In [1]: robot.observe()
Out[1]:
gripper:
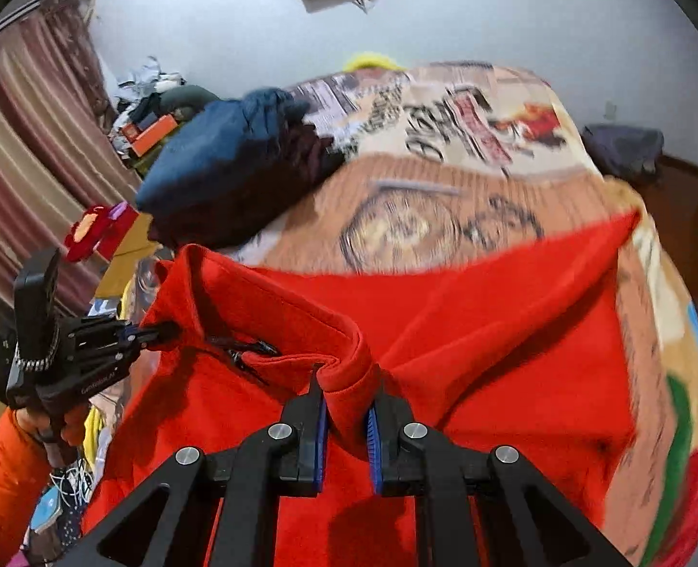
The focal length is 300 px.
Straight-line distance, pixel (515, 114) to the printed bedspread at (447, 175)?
12.1 inches
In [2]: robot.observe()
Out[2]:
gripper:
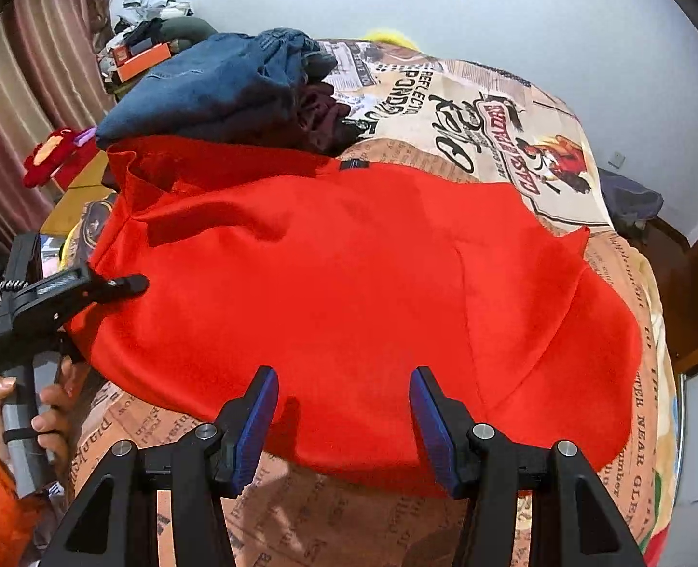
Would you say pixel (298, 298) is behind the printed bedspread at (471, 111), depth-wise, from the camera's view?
Nope
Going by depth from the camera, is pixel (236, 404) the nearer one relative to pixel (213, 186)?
Yep
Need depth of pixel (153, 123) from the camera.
8.2 inches
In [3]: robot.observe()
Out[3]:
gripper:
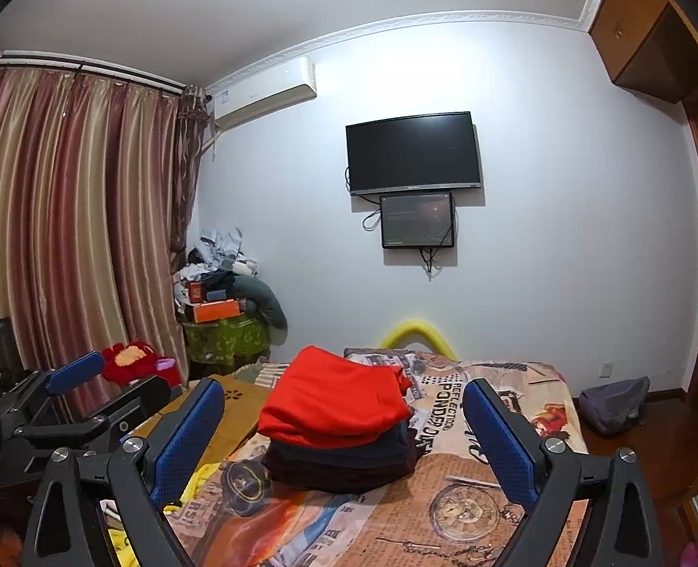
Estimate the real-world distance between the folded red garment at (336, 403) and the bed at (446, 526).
11.4 inches
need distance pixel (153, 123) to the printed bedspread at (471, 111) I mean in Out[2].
19.9 inches
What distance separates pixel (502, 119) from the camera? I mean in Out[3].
51.4 inches
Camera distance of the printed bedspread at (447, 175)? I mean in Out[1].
14.2 inches
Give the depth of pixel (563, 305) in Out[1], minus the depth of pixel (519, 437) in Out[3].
2.3 inches
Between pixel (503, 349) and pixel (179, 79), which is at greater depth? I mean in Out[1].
Pixel (179, 79)
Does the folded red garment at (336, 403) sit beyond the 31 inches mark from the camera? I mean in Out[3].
Nope
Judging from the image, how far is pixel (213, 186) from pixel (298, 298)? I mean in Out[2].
5.8 inches
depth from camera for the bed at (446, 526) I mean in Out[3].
13.4 inches
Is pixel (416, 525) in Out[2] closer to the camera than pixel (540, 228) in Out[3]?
Yep
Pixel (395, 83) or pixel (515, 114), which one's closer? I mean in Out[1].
Pixel (515, 114)
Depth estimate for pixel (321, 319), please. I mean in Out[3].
73.8 inches
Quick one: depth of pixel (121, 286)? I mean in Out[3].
55.7 inches
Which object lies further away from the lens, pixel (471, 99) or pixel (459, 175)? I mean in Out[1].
Pixel (471, 99)
